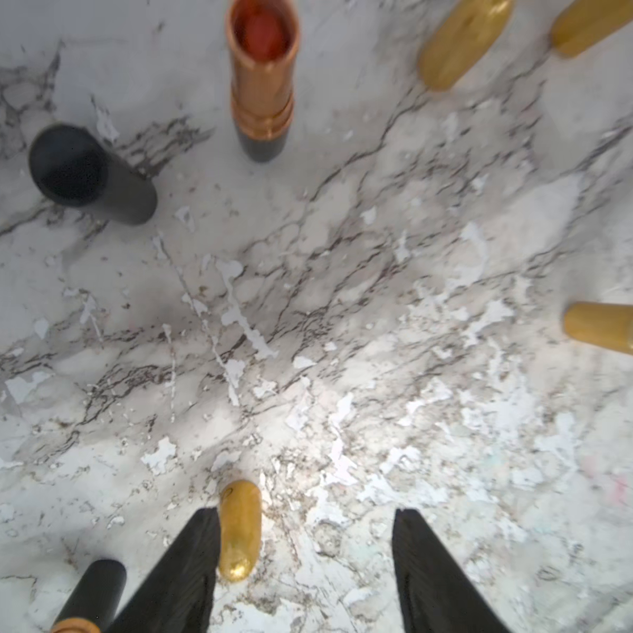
Moving forward 2.3 cm along where it's aimed, does the hand stay short of the yellow tube seen at (240, 497)? Reply YES or NO.
=> YES.
how far the gold tube seen at (612, 328) from gripper fingers
=> ~14.4 cm.
To get my fingers lined up with the yellow tube seen at (240, 497), which way and how far do I move sideways?
=> Left 2.6 cm.
